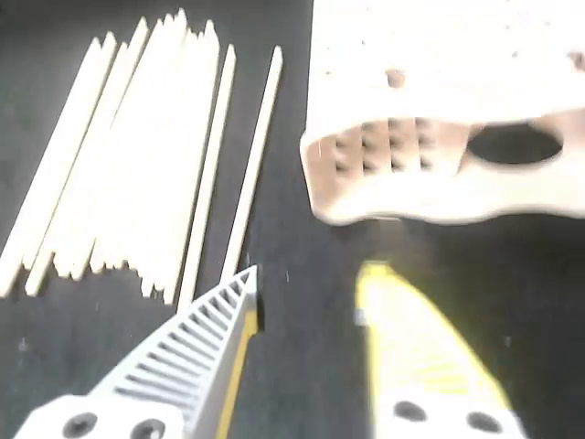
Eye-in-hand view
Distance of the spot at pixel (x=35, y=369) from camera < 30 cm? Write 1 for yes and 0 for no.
1

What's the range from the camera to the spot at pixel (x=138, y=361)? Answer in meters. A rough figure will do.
0.09 m

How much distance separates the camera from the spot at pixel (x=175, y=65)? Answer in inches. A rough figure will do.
12 in

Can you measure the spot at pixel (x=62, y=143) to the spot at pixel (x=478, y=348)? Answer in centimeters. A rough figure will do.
28 cm

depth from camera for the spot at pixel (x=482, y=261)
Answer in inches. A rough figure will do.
8 in

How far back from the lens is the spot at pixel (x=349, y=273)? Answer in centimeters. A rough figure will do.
21 cm

